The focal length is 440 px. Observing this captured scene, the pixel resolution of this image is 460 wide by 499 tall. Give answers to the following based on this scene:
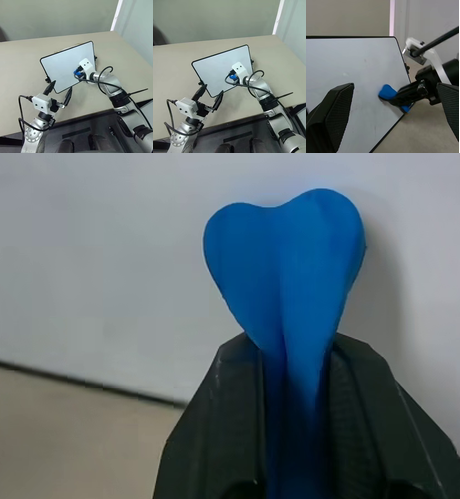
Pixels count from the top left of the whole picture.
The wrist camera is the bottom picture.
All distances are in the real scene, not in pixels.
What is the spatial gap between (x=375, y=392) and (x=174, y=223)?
7.5 cm

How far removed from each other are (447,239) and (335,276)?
4.1cm

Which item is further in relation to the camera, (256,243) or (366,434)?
(256,243)

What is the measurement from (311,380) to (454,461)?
0.091ft

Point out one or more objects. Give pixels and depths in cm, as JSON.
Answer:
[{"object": "blue eraser", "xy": [289, 271], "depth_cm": 8.9}]

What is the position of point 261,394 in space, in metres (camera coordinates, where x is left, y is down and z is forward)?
(-0.005, 0.011, 0.071)

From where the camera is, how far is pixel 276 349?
0.085 metres

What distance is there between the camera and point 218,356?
0.270 feet

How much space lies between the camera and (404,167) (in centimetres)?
9.9

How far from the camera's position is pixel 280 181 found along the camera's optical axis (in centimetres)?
10.8

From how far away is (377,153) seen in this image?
0.325 ft

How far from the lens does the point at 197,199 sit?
0.378 ft

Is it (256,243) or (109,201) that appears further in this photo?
(109,201)

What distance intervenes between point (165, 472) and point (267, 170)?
76mm

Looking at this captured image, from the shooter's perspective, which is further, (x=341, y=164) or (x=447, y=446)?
(x=341, y=164)

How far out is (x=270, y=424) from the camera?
8.5cm

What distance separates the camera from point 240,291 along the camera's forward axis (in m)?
0.088

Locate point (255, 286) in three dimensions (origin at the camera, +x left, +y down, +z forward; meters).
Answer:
(-0.005, -0.008, 0.089)
